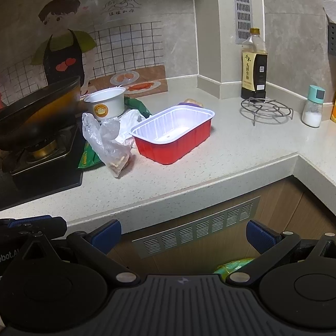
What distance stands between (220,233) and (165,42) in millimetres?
716

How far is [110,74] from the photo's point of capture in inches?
26.74

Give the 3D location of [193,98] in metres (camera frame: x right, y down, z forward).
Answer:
(0.088, -0.254, 0.671)

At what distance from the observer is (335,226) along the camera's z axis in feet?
0.88

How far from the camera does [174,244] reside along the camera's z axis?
16.02 inches

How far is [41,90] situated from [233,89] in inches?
26.72

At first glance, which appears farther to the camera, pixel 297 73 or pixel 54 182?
pixel 297 73

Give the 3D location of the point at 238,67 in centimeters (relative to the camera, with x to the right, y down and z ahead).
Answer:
(24.8, -36.9, 59.6)

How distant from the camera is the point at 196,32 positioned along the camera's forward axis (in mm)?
655

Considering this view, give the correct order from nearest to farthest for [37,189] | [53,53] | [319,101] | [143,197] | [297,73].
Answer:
1. [143,197]
2. [37,189]
3. [319,101]
4. [297,73]
5. [53,53]

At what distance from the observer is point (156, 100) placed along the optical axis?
0.68m

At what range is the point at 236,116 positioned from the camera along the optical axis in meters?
0.51

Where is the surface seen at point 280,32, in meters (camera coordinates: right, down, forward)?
(0.376, -0.480, 0.457)

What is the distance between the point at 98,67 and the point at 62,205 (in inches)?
22.79

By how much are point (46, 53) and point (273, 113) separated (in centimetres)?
84.4

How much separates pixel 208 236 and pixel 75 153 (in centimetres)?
37.7

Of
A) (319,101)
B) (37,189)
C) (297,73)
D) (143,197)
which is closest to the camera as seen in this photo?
(143,197)

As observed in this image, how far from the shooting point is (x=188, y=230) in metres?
0.39

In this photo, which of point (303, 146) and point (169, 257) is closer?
point (303, 146)

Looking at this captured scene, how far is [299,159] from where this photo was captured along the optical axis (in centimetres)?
32.9

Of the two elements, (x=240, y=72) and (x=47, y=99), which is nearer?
(x=47, y=99)

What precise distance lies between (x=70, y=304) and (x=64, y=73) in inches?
31.55

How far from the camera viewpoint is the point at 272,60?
21.93 inches
